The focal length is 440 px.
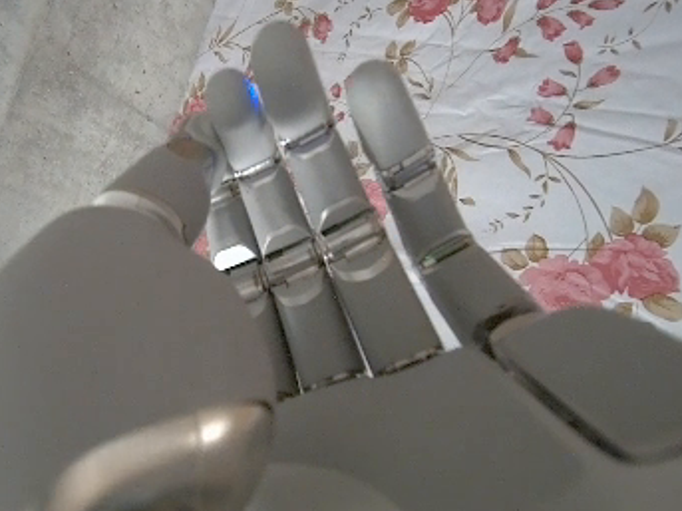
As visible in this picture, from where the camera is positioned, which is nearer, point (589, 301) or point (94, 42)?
point (589, 301)

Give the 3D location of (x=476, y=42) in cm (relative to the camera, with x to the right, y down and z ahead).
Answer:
(13.3, -20.4, 51.3)

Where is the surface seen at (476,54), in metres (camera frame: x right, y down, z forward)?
(0.133, -0.192, 0.511)

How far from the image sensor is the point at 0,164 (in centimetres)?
60.7

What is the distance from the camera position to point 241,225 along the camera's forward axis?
124 millimetres

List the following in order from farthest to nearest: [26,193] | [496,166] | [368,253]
1. [26,193]
2. [496,166]
3. [368,253]

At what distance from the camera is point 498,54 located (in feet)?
1.642

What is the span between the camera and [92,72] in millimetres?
680

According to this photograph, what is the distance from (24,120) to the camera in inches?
24.23

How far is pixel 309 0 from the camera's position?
2.084 ft

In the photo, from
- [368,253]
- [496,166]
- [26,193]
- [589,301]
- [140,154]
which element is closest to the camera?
[368,253]

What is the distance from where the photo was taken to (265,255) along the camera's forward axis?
123 millimetres

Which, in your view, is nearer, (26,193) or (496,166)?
(496,166)

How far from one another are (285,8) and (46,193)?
484mm

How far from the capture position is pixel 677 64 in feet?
1.423

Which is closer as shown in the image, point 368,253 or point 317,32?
point 368,253

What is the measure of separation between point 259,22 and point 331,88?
0.621ft

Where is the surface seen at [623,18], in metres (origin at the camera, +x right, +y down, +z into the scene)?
(0.237, -0.189, 0.460)

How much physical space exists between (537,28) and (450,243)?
0.442 meters

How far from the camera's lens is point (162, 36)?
76.3 centimetres

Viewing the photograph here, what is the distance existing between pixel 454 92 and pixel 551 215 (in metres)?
0.158

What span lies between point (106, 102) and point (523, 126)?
0.643 meters

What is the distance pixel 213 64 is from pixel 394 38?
0.303 metres
